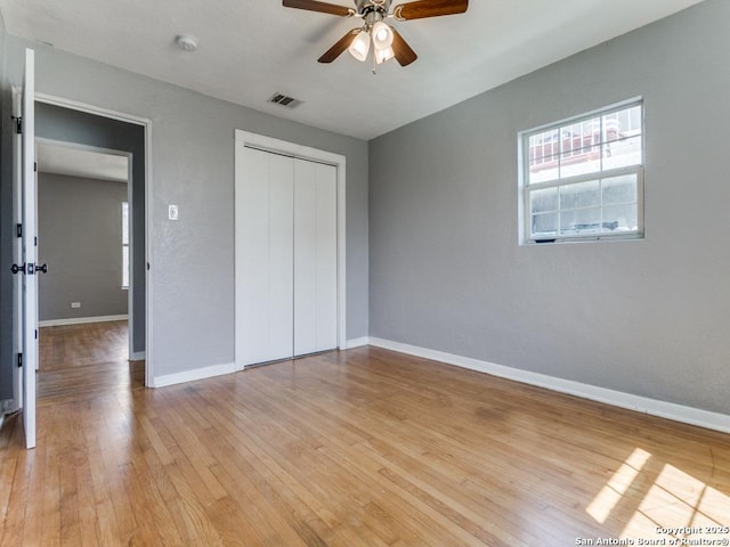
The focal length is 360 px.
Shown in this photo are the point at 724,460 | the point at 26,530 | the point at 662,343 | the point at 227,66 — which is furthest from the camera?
the point at 227,66

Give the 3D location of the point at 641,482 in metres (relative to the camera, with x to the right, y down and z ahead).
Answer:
(1.32, 1.00, 1.71)

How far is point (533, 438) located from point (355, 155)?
3.71 meters

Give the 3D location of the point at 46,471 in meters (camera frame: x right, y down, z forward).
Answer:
(-1.63, 1.01, 1.83)

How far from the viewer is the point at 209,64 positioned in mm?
2861

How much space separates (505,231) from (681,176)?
1.26 metres

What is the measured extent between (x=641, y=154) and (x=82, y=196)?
8226 mm

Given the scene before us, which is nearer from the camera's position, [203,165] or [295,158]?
[203,165]

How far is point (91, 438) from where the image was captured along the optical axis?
2.19 meters

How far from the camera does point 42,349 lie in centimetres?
452

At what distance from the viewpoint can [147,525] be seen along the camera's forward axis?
144cm

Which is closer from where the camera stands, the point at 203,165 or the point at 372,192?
the point at 203,165

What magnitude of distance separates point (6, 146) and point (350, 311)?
343 cm

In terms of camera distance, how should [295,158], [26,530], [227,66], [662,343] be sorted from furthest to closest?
[295,158], [227,66], [662,343], [26,530]

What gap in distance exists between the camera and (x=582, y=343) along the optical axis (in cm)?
282

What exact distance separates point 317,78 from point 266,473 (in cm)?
301

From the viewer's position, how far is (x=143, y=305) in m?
4.24

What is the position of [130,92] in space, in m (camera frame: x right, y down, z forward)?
(-1.94, -1.50, 2.96)

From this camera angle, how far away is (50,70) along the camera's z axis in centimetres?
265

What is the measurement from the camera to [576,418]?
2.42 meters

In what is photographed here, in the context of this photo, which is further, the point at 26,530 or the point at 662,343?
the point at 662,343

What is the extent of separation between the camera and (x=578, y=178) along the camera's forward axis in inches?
113

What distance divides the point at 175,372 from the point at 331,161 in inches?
112
